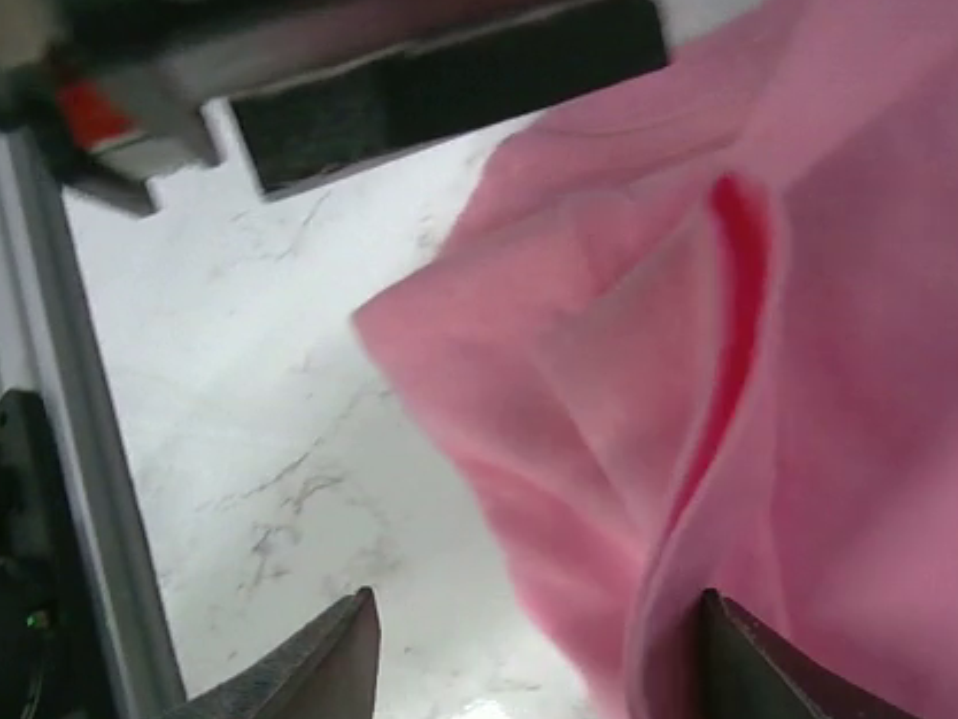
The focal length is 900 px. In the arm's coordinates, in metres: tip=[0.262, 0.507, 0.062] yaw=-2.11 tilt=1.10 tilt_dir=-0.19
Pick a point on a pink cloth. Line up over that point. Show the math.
Pink cloth: pixel (869, 320)
Going straight down, the gripper lands at: (637, 617)
Offset right in the picture ≈ 0.048 m
Offset up in the picture ≈ 0.051 m
Picture right, in the arm's axes = (cos(yaw), sin(yaw)) = (cos(-2.11), sin(-2.11)) = (-0.513, -0.858)
Picture up, in the arm's axes = (-sin(yaw), cos(yaw)) = (0.858, -0.513)
Move = offset right · picture right + offset up · picture up = 0.048 · (-0.513, -0.858) + 0.051 · (0.858, -0.513) = (0.019, -0.067) m
Goal = tip + move = (0.262, 0.507) + (0.019, -0.067) = (0.281, 0.440) m
Distance to move = √(0.019² + (-0.067)²) = 0.070 m
Lined up before moving (within 0.02 m)? 0.070 ≥ 0.02, so no
